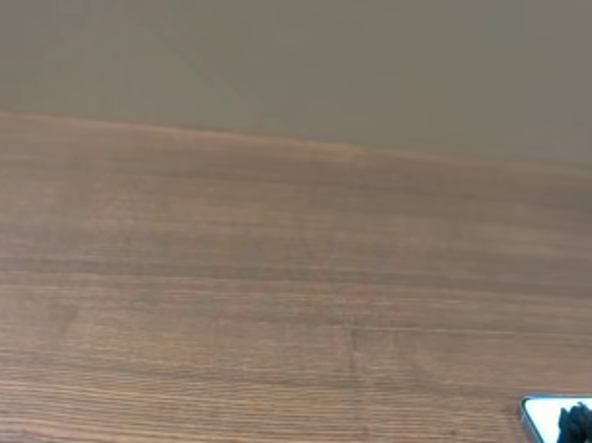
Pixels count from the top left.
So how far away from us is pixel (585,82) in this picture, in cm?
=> about 62.5 centimeters
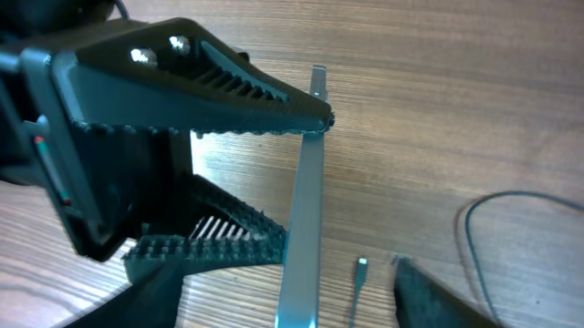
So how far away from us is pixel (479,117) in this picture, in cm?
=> about 37.5 centimeters
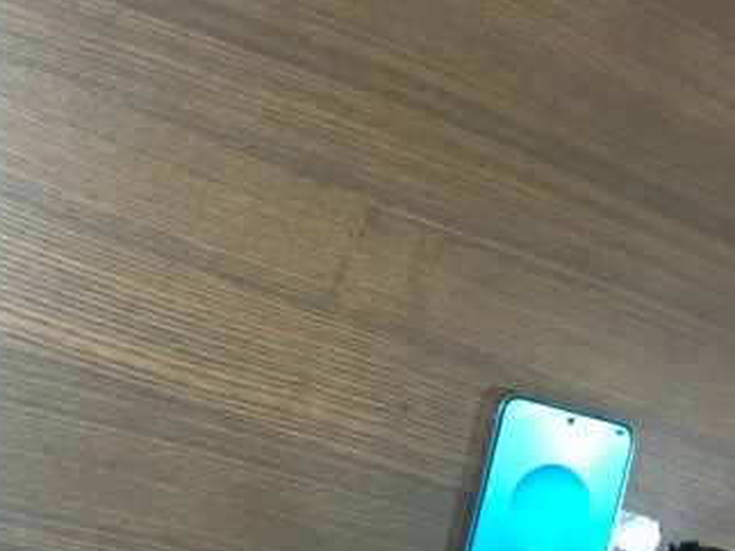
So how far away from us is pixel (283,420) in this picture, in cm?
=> about 30.3 centimeters
